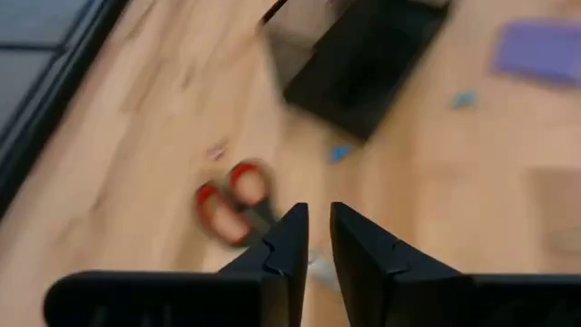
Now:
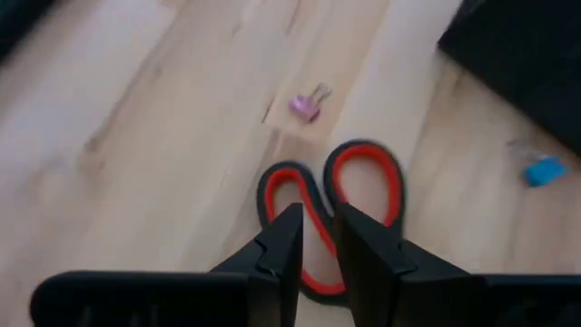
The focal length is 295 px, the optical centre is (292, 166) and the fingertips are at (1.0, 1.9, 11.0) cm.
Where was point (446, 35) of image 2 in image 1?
[287, 91]
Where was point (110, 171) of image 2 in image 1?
[109, 218]
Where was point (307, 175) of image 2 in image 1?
[220, 187]
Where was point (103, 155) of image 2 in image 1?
[104, 210]
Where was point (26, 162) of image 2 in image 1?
[57, 225]
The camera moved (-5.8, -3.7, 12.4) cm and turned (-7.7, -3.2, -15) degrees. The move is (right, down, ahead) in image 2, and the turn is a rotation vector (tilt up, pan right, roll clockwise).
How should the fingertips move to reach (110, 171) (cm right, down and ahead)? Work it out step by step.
In image 1: (109, 218)
Lens distortion: small
Corrected for the turn = (109, 218) rotated by (7.7, 3.2, 15) degrees = (130, 132)
Parallax in y = 132 − 171 = -39 px
Pixels from centre = 132 − 166 = -34 px
Depth = (focal length × move down − pixels from centre × move ahead) / parallax = (295 × (-3.7) − (-34) × 12.4) / (-39) = (-1091.5 − (-421.6)) / (-39) = -669.9 / (-39) = 17.2 cm
Right of the camera ≈ -10.8 cm
Down from the camera ≈ 0.3 cm
Offset = (right, down, depth) − fingertips = (-10.8, 0.3, 17.2) − (1.0, 1.9, 11.0) = (-11.8, -1.6, 6.2) cm
Would closing now pinch that exact spot? no
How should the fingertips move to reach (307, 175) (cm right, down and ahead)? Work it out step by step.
In image 1: (220, 187)
Lens distortion: small
Corrected for the turn = (220, 187) rotated by (7.7, 3.2, 15) degrees = (239, 131)
Parallax in x = 239 − 307 = -68 px
Pixels from centre = 239 − 292 = -53 px
Depth = (focal length × move right − pixels from centre × move ahead) / parallax = (295 × (-5.8) − (-53) × 12.4) / (-68) = (-1711 − (-657.2)) / (-68) = -1053.8 / (-68) = 15.5 cm
Right of the camera = (x − centre x) × depth / focal length = (307 − 292) × 15.5 / 295 = 0.8 cm
Down from the camera = (y − centre y) × depth / focal length = (175 − 166) × 15.5 / 295 = 0.5 cm
Offset = (right, down, depth) − fingertips = (0.8, 0.5, 15.5) − (1.0, 1.9, 11.0) = (-0.2, -1.4, 4.5) cm
Would closing now pinch that exact spot? no
